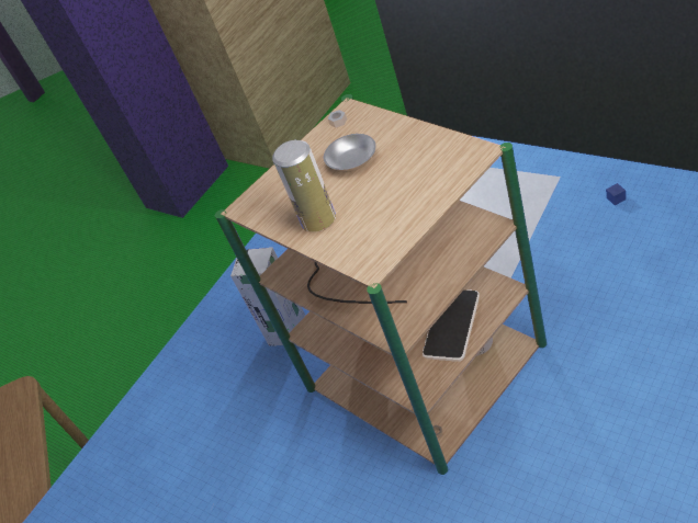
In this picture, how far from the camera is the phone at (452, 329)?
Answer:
1.43 meters
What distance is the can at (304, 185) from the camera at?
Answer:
1.15 meters
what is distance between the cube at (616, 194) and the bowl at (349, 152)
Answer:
0.68 meters
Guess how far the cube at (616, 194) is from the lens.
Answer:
1.73 meters
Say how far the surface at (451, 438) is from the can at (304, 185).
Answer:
0.57 meters
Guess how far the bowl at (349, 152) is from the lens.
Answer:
1.32 meters
